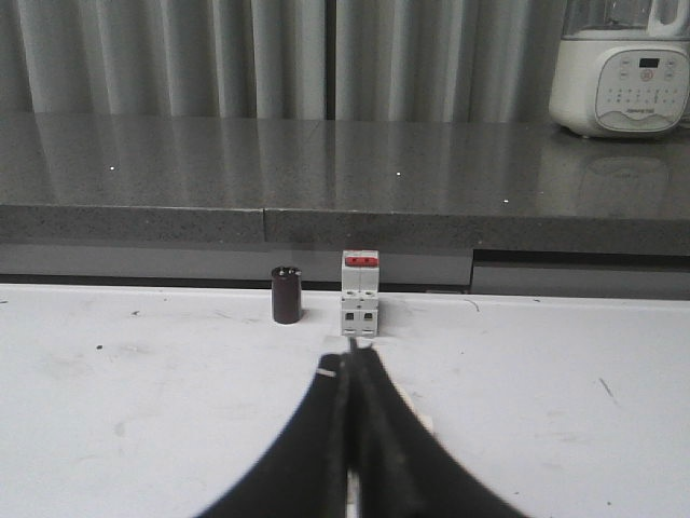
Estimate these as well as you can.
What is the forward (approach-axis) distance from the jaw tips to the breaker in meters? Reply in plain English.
I'd say 0.350 m.
